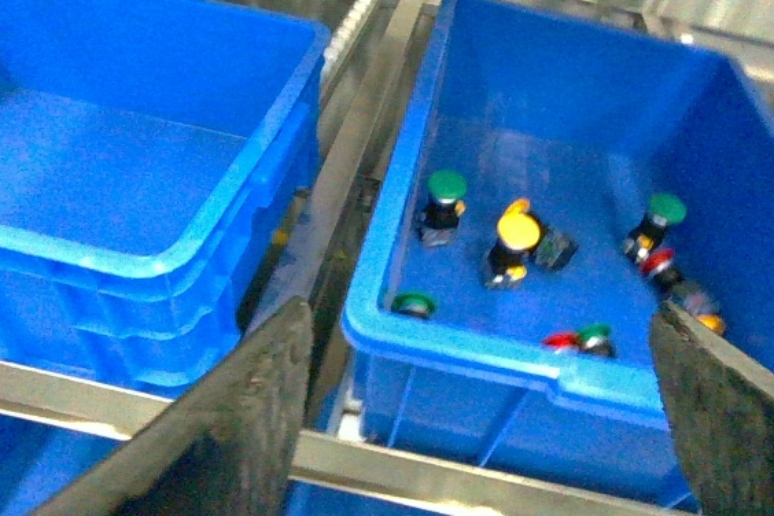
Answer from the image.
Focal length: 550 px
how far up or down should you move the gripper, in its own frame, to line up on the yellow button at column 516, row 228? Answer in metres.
Go 0.21 m down.

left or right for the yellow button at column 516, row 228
The yellow button at column 516, row 228? right.

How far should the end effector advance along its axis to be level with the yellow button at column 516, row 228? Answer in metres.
0.34 m forward.

